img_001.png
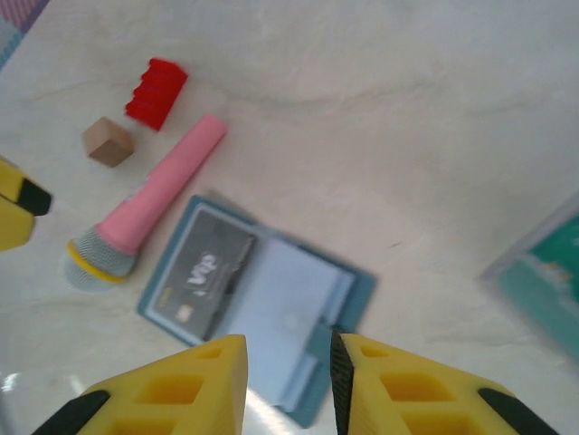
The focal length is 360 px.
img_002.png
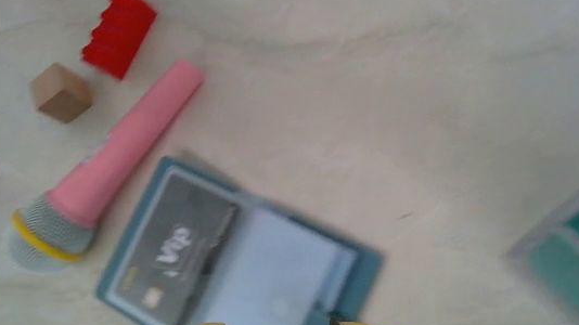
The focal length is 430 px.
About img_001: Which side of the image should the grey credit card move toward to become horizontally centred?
right

